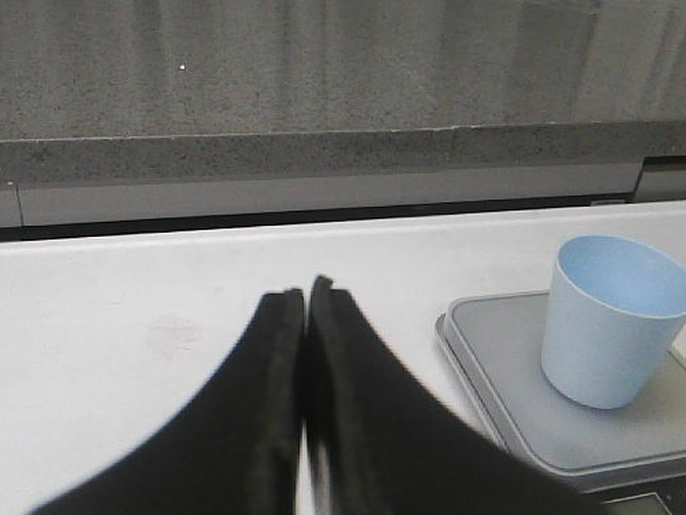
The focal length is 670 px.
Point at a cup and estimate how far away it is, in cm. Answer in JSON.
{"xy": [601, 305], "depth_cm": 35.2}
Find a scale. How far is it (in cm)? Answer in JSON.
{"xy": [659, 460], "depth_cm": 37.4}
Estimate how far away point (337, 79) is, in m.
0.680
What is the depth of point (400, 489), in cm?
6.3
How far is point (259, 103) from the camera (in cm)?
61.5
